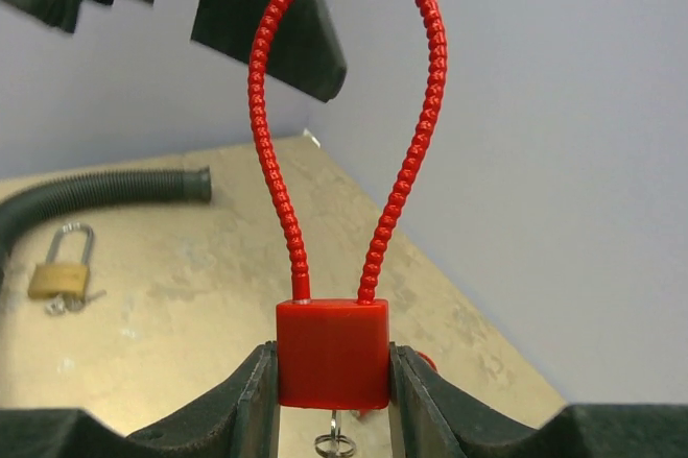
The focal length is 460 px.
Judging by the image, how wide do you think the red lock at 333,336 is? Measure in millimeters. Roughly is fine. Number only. 32
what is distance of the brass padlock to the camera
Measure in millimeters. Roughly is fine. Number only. 536
